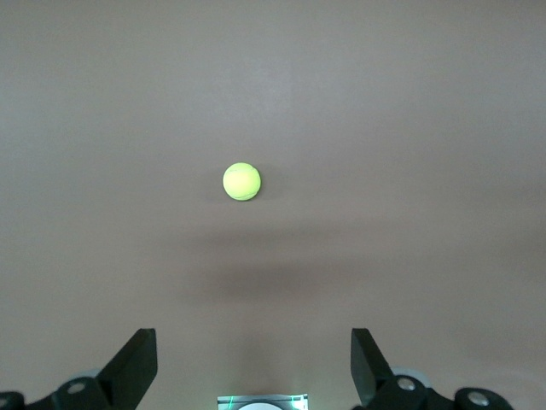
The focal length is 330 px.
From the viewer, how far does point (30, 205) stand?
0.62 meters

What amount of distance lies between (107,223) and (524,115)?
79.0 cm

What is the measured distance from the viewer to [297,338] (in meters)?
0.67

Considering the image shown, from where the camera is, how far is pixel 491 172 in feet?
1.98

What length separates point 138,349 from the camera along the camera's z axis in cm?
13.2

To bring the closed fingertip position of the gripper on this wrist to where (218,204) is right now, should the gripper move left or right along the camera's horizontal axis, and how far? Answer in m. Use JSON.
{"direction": "left", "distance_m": 0.096}

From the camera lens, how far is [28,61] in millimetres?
573

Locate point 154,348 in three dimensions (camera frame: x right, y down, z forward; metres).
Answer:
(-0.060, 0.069, 0.162)

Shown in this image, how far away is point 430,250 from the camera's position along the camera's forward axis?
2.084 feet

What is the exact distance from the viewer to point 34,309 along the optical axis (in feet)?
2.18

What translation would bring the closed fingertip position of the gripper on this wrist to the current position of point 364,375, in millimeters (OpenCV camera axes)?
(45, 2, -37)

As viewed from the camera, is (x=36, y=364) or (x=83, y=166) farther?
(x=36, y=364)

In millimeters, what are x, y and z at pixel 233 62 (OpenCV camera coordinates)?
(-73, -253, 571)

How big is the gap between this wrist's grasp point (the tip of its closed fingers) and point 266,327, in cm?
53.6

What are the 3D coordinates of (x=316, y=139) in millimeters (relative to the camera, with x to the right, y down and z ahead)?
(74, -124, 596)

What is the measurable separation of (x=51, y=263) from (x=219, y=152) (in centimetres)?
40.1

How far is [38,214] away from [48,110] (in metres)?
0.20

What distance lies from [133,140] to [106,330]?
392 mm

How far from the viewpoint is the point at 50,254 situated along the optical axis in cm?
64.2

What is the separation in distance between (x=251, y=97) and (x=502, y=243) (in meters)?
0.55

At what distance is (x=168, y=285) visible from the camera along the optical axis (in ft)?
2.14

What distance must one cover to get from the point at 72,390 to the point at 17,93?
0.68 metres

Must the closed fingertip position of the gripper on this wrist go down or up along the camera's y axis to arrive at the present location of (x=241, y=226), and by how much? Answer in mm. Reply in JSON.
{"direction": "up", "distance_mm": 28}

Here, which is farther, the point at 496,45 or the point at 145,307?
the point at 145,307

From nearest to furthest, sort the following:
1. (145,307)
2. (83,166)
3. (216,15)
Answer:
(216,15) < (83,166) < (145,307)

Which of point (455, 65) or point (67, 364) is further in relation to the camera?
point (67, 364)

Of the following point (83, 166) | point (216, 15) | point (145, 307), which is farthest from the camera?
point (145, 307)
